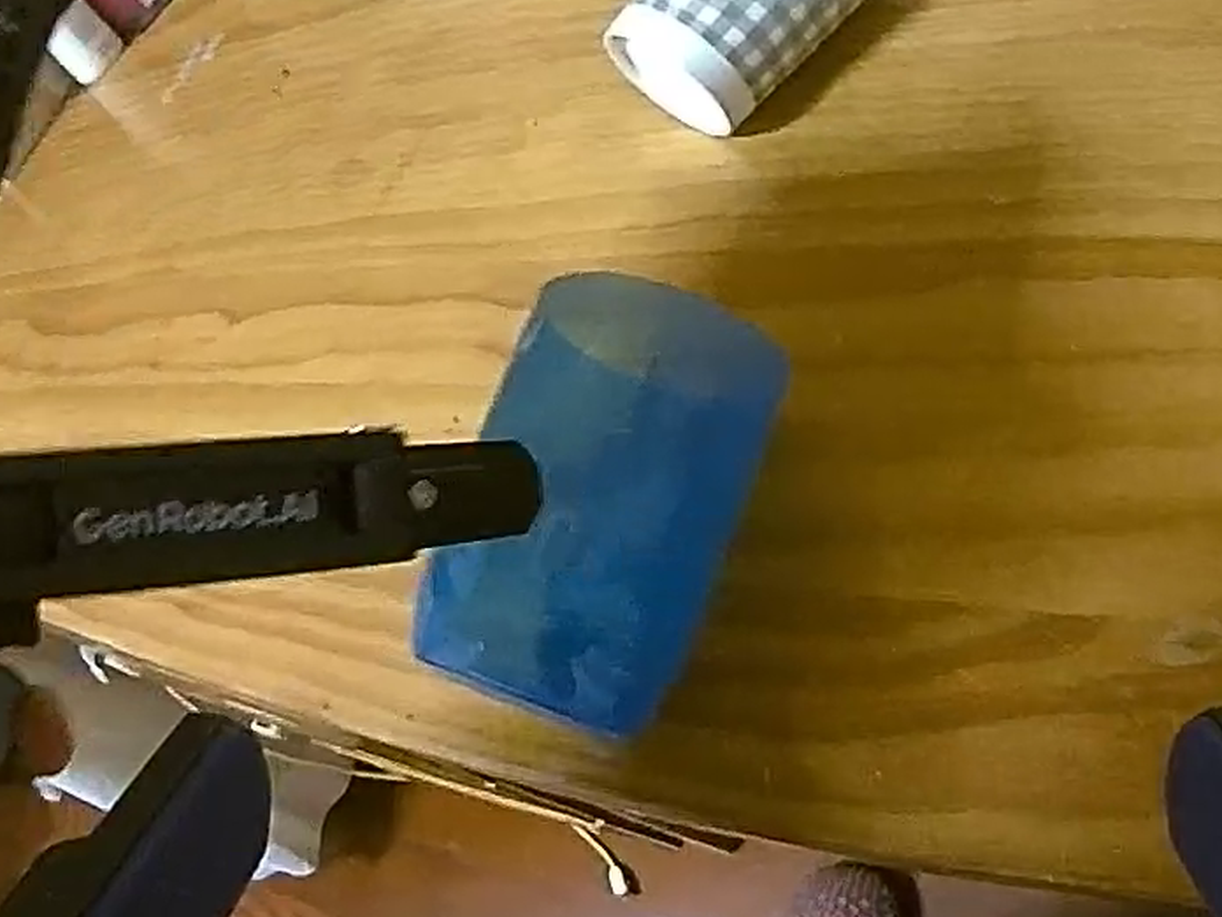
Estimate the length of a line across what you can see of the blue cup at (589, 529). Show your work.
True span ≈ 9.9 cm
Endpoints: (520, 703), (684, 292)
Apparent span = sqrt((684 - 520)^2 + (703 - 292)^2) = 443 px
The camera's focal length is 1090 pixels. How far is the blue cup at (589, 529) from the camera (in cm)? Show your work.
Depth = focal length * true span / apparent span = 1090 * 9.9 / 443 = 24.4 cm
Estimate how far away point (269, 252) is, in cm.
42.7
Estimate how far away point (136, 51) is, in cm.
62.0
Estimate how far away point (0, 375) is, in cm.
48.3
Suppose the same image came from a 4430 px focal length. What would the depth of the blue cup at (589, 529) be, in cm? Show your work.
Depth = focal length * true span / apparent span = 4430 * 9.9 / 443 = 99.0 cm
